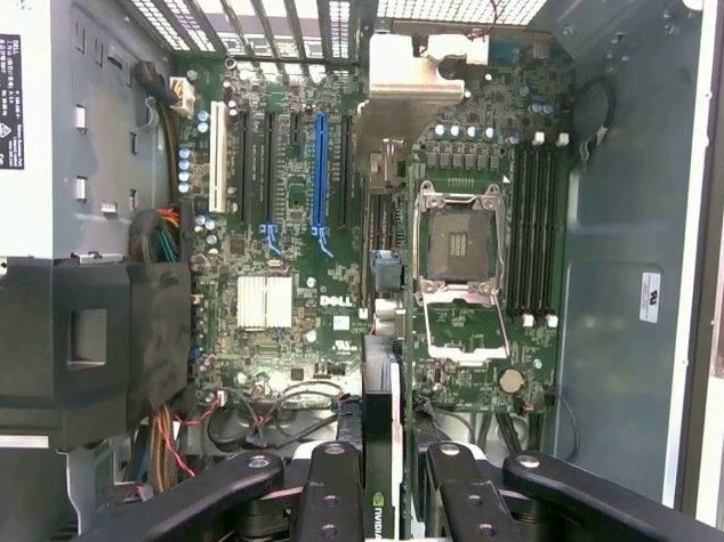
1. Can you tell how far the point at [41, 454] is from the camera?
28.8 centimetres
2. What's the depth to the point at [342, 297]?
37.5 centimetres
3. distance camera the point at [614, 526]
7.8 centimetres
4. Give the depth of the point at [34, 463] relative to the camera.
29.3 centimetres
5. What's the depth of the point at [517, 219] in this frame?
37.5 centimetres
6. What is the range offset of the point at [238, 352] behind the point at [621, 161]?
6.5 centimetres
